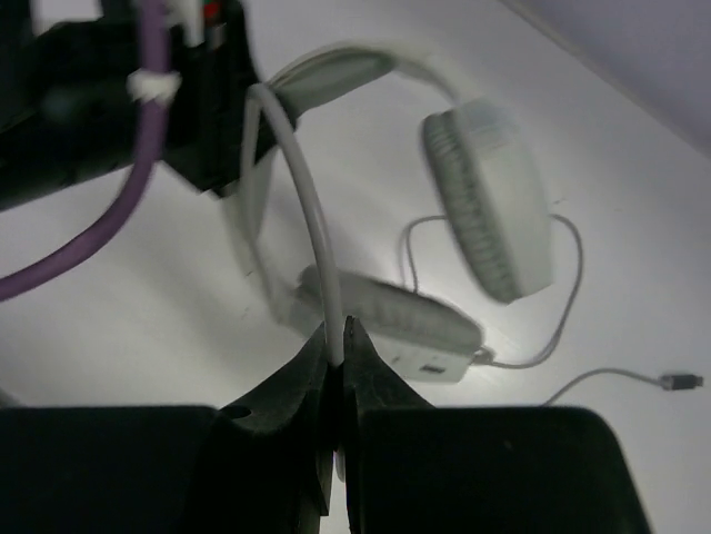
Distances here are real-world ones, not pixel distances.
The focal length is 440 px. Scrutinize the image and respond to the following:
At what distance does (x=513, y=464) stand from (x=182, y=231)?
462mm

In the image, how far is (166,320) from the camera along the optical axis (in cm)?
43.1

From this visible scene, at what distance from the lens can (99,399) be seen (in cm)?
40.9

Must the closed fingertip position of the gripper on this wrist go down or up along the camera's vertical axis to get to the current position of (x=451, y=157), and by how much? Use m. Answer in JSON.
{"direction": "up", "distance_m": 0.074}

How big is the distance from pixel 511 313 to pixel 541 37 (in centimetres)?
36.5

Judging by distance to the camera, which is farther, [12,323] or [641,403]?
[641,403]

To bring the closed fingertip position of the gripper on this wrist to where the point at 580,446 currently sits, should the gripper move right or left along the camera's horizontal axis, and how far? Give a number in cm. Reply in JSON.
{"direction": "right", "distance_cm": 2.1}

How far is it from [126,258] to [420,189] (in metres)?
0.319

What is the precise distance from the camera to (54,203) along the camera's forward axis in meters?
0.433

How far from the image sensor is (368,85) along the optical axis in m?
0.512

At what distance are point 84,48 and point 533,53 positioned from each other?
545 millimetres

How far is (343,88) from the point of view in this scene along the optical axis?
0.273 m

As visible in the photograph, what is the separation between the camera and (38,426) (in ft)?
0.108

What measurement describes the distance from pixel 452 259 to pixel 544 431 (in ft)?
1.539

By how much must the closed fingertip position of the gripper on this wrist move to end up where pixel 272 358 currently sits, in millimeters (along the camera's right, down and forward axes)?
(-80, 70, 292)

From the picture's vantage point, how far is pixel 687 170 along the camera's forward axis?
0.566m

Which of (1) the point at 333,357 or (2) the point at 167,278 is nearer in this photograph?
(1) the point at 333,357

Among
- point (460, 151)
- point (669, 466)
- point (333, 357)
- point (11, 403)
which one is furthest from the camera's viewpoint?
point (669, 466)

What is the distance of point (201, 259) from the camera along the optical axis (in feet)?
1.466

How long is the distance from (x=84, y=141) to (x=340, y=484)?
175mm

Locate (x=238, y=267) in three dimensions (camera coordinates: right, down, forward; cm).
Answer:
(-12.3, -0.3, 45.1)

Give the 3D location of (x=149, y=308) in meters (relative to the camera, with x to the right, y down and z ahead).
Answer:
(-0.205, 0.038, 0.430)

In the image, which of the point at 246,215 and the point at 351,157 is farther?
the point at 351,157

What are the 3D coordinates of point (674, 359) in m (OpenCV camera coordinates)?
(0.376, 0.106, 0.515)

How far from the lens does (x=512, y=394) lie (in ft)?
1.560

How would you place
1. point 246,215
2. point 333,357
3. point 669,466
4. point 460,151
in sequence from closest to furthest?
point 333,357, point 460,151, point 246,215, point 669,466

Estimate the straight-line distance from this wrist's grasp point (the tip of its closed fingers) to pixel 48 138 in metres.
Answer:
0.127
